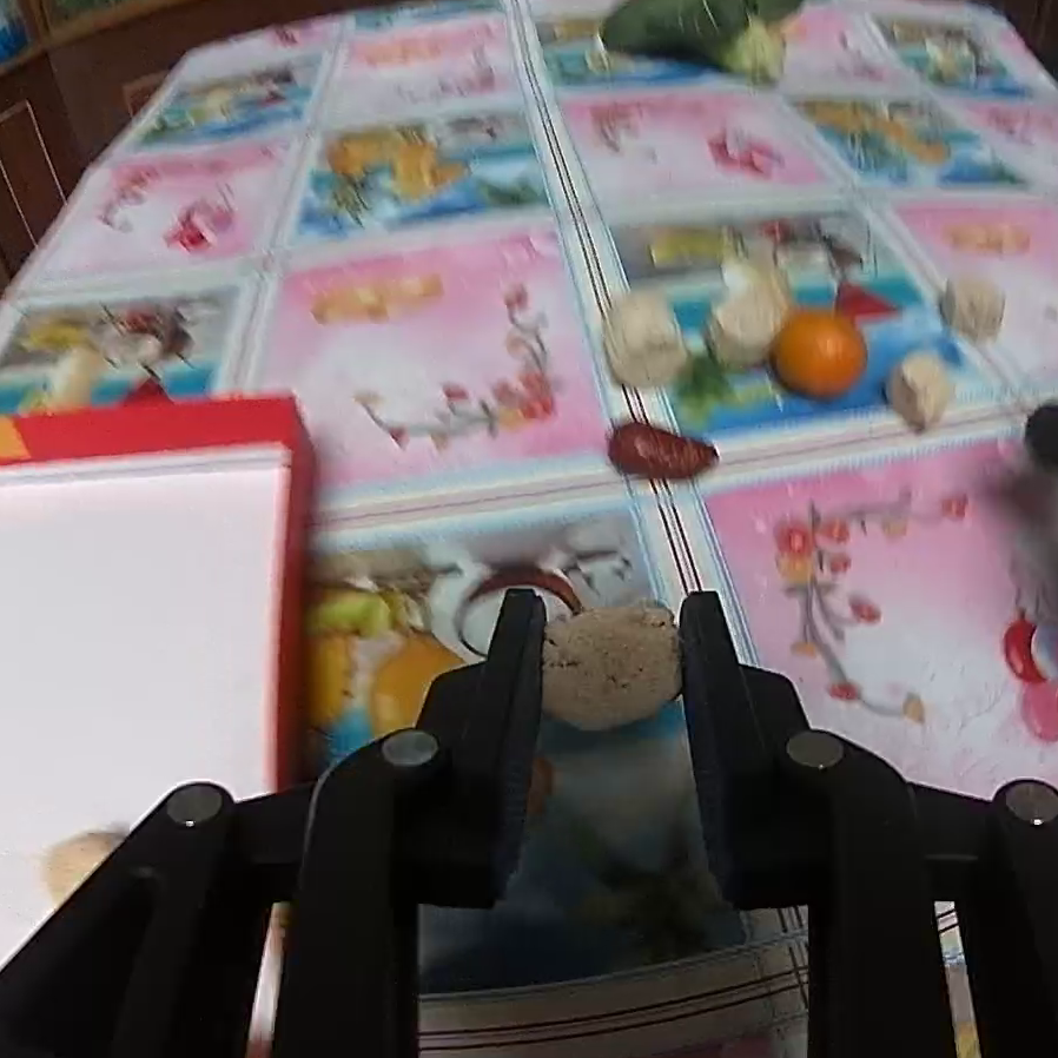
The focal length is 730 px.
To pick up the orange at 819,352, how wide is it across? Tell me briefly.
Maybe 1.2 in.
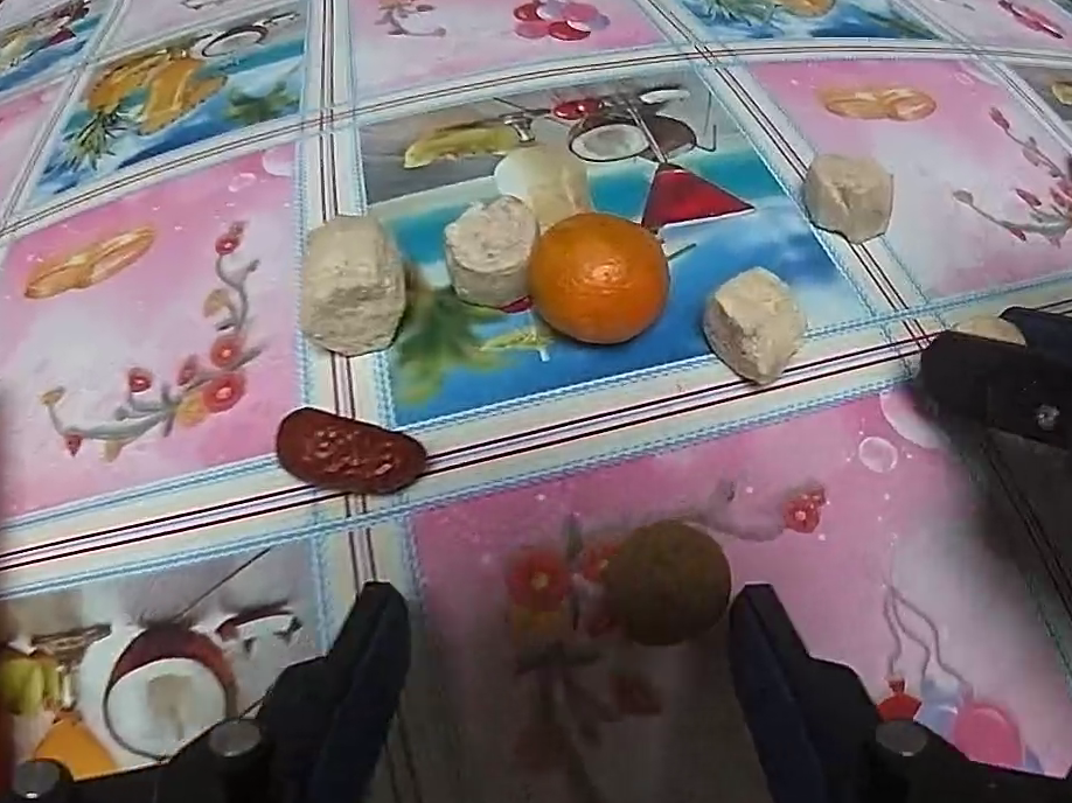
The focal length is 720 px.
To pick up the dark red date at 320,446, how wide is it across? Tell me briefly.
Maybe 0.6 in.
